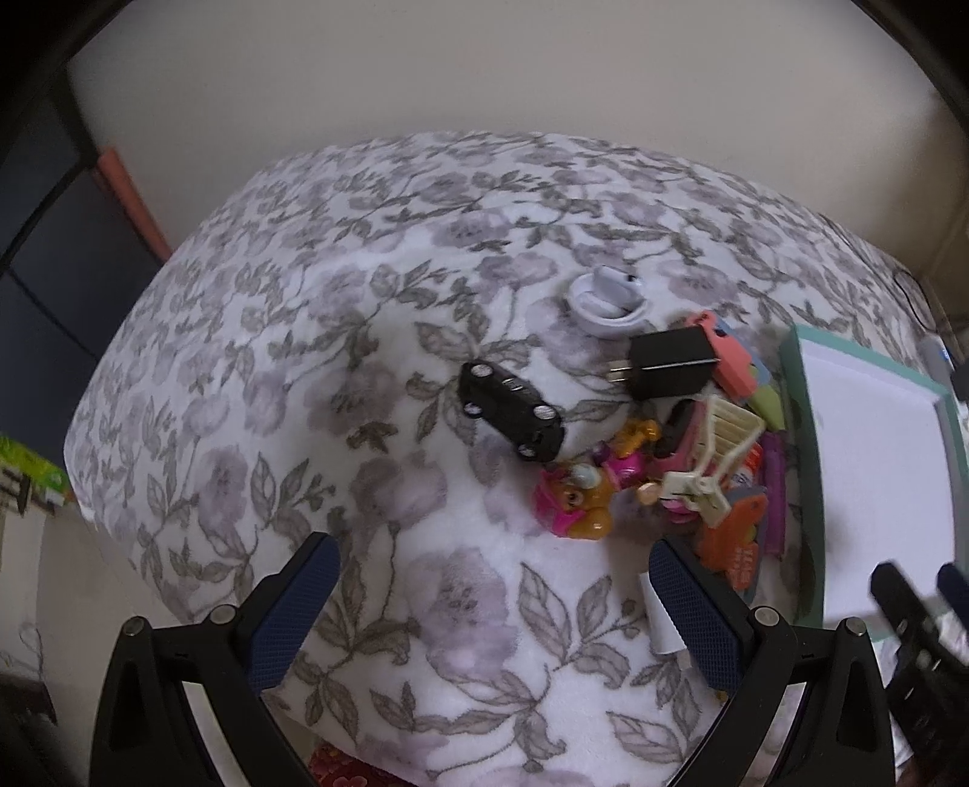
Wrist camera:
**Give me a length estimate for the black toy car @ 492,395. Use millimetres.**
about 70 millimetres

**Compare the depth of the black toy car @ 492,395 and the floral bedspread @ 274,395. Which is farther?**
the floral bedspread

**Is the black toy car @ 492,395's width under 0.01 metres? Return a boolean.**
false

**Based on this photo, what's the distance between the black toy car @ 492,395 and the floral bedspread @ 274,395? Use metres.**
about 0.176 metres

